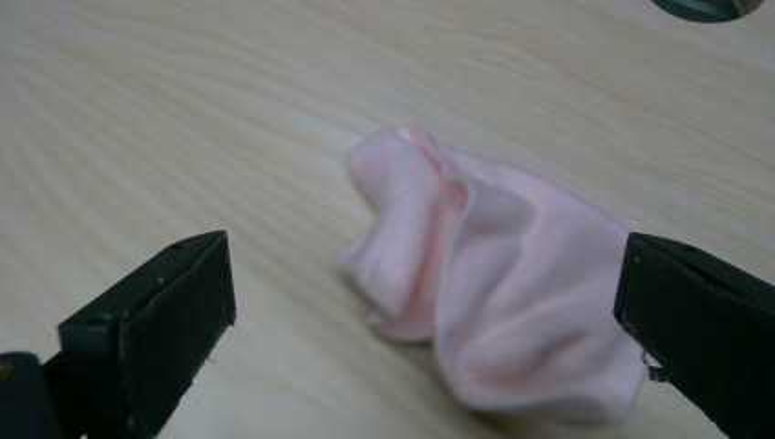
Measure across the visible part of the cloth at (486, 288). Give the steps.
Real size ≈ 8.5 cm
Opposite edges: (448, 384), (532, 176)
Size in pixels = √((532 − 448)² + (384 − 176)²) = 224 px
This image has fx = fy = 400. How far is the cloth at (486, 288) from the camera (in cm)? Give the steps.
Distance = focal length × real size ÷ size in pixels = 400 × 8.5 ÷ 224 = 15.2 cm
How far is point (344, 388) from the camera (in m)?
0.14
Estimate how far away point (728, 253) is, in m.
0.14
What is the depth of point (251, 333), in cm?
15.4
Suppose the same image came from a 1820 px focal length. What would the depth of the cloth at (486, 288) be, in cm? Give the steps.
Distance = focal length × real size ÷ size in pixels = 1820 × 8.5 ÷ 224 = 69.1 cm
